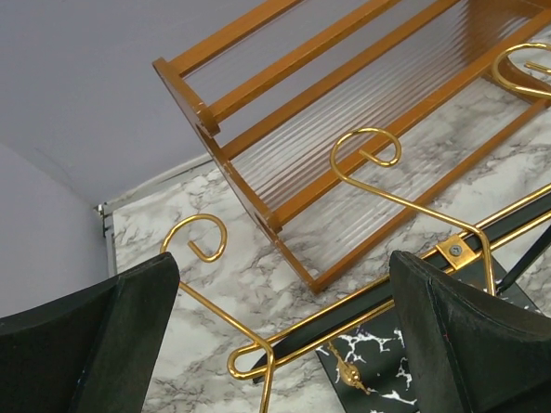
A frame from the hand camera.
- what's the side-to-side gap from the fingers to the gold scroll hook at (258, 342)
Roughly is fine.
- Left: 2cm.
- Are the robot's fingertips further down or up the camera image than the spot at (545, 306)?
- Up.
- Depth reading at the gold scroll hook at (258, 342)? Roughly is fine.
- 22cm.
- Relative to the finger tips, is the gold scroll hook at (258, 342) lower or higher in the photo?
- Lower.
